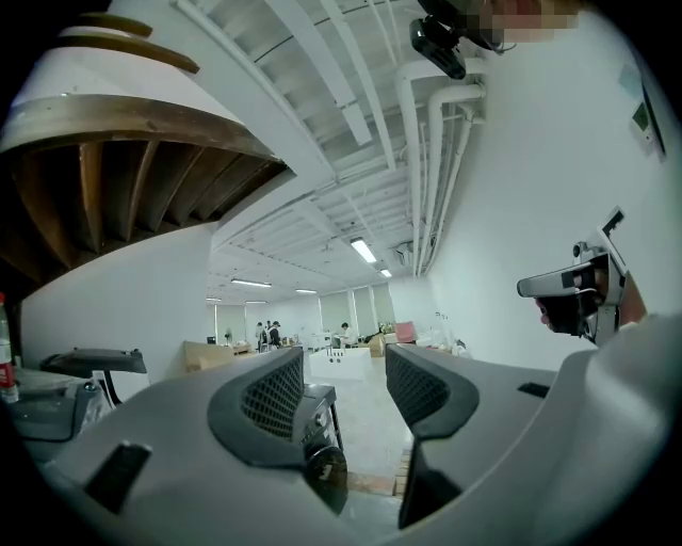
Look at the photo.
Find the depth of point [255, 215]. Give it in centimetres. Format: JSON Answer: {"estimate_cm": 152.9}
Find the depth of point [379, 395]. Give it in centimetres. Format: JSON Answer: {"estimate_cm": 240.3}
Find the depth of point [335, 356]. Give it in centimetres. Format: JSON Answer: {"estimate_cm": 355.3}
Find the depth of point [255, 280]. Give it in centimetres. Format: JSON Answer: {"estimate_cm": 439.0}
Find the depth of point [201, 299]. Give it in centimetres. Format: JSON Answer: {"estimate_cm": 138.8}
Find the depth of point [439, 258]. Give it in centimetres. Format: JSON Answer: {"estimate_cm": 323.5}
